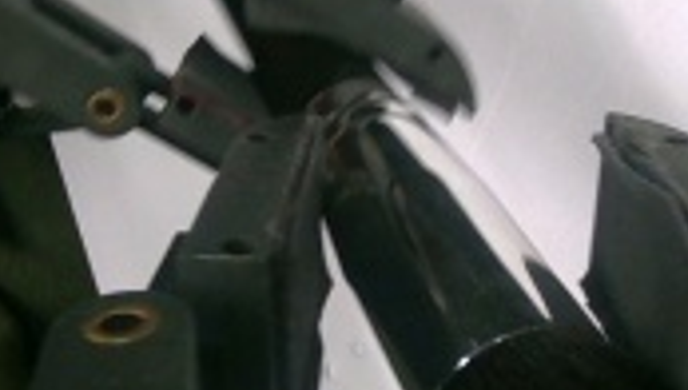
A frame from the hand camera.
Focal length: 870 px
Q1. Guess how far pixel [407, 196] is from the lens. I need it in centimeters.
A1. It's roughly 9.9 centimetres from the lens.

Q2. Guess how far pixel [574, 33] is from the lens. I need it in centimeters.
A2. It's roughly 21.8 centimetres from the lens.

Q3. Guess how far pixel [288, 268] is from the lens. I need it in centimeters.
A3. It's roughly 8.3 centimetres from the lens.

Q4. Guess how far pixel [630, 105] is from the lens. I need it in centimeters.
A4. It's roughly 20.9 centimetres from the lens.

Q5. Guess how far pixel [391, 200] is from the lens. I need it in centimeters.
A5. It's roughly 10.0 centimetres from the lens.

Q6. Guess how far pixel [252, 153] is from the lens. I need it in centimeters.
A6. It's roughly 9.8 centimetres from the lens.

Q7. What depth would a depth sensor at the camera report for pixel [447, 368]? I need it in centimeters.
A7. It's 8.5 centimetres away.

Q8. Any idea how far pixel [252, 153] is from pixel [407, 196]? I need it in centimeters.
A8. Roughly 1.8 centimetres in a straight line.

